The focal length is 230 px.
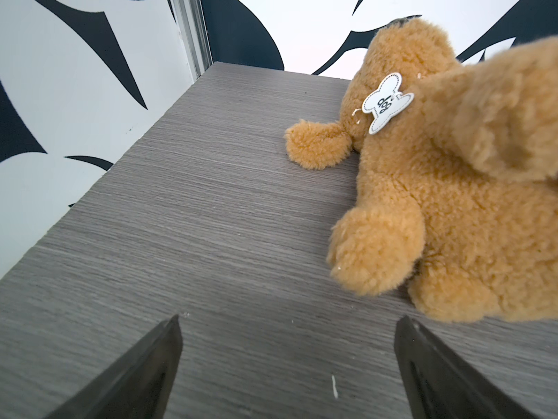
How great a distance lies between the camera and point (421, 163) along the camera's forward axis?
0.461ft

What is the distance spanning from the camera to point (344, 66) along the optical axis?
0.408m

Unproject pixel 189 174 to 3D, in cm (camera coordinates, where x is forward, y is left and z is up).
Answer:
(25.1, 9.6, 3.6)

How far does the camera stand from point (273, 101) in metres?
0.345

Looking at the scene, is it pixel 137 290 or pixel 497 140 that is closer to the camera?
pixel 497 140

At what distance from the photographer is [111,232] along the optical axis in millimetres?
208

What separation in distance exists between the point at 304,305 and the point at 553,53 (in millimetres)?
157

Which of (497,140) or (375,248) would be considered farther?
(375,248)

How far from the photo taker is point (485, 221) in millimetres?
125

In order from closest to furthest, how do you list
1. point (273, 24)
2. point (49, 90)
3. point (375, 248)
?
point (375, 248) → point (49, 90) → point (273, 24)

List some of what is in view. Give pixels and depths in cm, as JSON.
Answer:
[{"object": "brown teddy bear", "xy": [468, 218], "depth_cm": 12.9}]

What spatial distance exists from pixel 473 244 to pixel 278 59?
1.363ft

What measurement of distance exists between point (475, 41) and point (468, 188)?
37.6cm

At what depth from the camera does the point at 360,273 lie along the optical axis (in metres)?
0.124

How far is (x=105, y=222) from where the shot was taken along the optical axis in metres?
0.216

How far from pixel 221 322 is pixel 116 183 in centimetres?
19.1

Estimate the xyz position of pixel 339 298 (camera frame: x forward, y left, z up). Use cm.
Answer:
(16.7, -4.3, -5.9)

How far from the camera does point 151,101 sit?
340 mm
